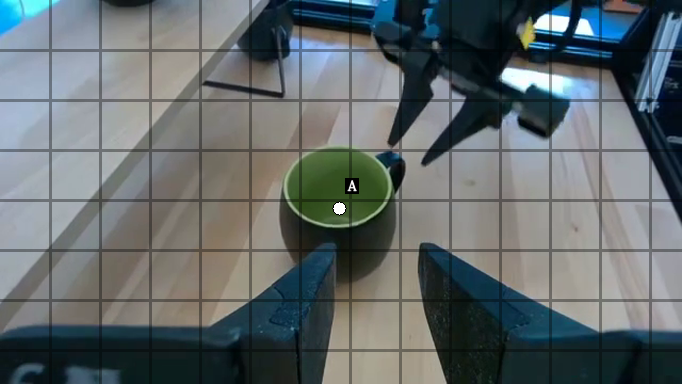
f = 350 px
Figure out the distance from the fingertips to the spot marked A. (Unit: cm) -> 21.8
